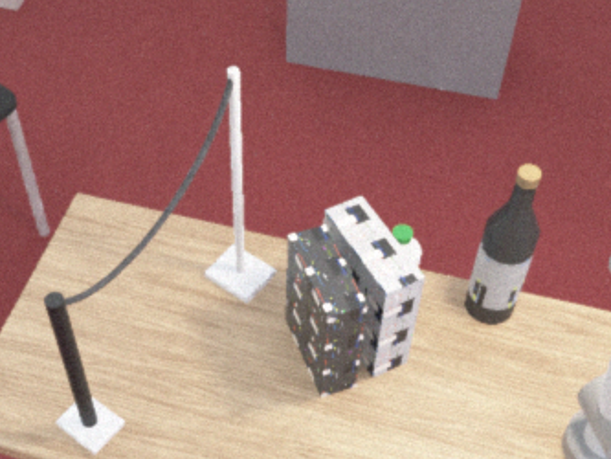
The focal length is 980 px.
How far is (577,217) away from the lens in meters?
2.61

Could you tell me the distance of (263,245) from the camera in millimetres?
1653

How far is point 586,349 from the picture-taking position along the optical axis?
1.54m

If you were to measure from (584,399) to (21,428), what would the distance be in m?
0.80

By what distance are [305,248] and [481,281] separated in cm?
29.4

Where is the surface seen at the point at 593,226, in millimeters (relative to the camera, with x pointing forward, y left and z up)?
(2588, -726, 2)

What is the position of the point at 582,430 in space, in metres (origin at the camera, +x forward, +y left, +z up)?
(1.405, -0.386, -0.283)

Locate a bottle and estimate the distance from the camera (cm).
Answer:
[505, 252], 142.8 cm

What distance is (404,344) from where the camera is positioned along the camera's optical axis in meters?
1.46

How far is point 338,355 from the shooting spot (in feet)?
4.56

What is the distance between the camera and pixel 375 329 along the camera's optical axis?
4.621 feet

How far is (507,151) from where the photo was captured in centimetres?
275.6

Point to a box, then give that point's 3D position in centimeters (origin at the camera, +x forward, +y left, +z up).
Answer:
(378, 283), at (133.7, -9.8, -7.4)

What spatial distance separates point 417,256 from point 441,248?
102.5 centimetres

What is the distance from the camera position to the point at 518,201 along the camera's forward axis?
1381mm

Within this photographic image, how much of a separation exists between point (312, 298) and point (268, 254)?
300 mm
